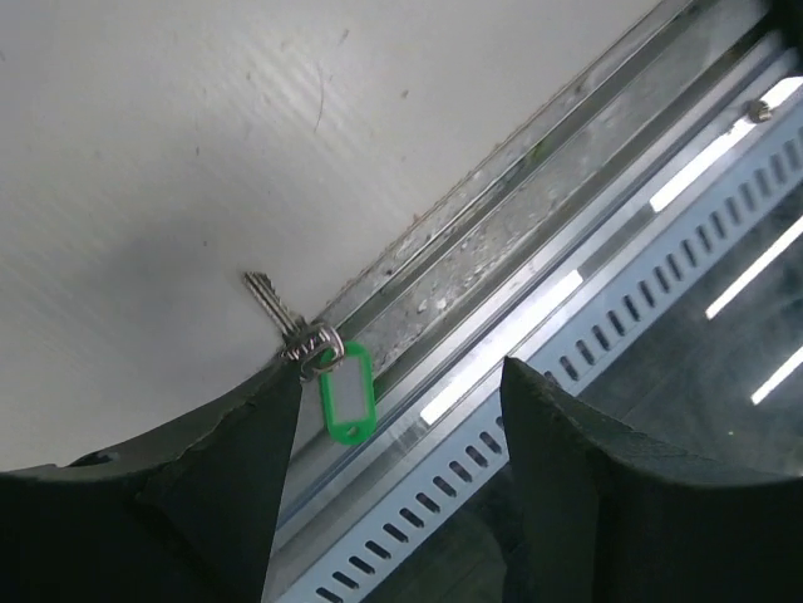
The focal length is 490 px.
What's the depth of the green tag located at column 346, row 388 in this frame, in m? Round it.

0.21 meters.

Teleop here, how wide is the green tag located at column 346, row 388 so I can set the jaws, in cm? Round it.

2 centimeters.

